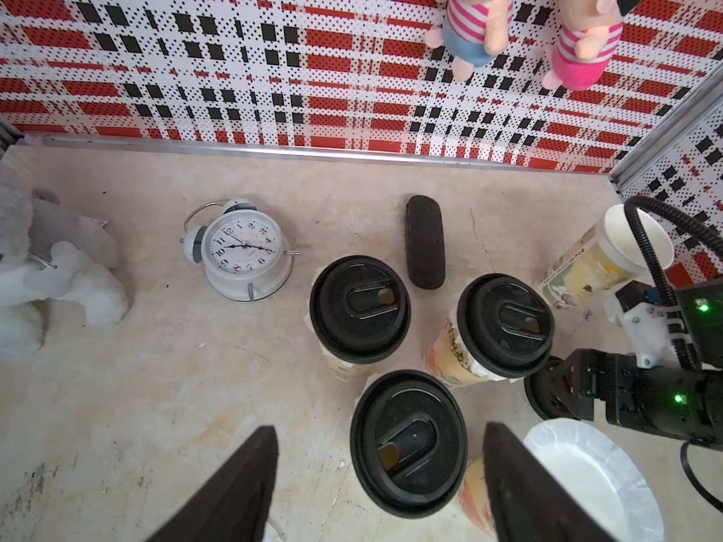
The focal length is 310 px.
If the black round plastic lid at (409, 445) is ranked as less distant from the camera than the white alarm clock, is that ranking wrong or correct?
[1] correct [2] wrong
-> 1
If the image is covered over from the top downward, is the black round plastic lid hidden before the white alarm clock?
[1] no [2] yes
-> 1
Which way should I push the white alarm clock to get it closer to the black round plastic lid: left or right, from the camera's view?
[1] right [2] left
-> 1
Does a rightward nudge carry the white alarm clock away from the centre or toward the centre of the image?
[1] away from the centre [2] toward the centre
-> 2
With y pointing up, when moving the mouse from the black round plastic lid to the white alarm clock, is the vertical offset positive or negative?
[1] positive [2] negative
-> 1
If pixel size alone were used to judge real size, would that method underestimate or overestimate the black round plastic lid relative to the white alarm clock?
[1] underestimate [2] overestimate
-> 2
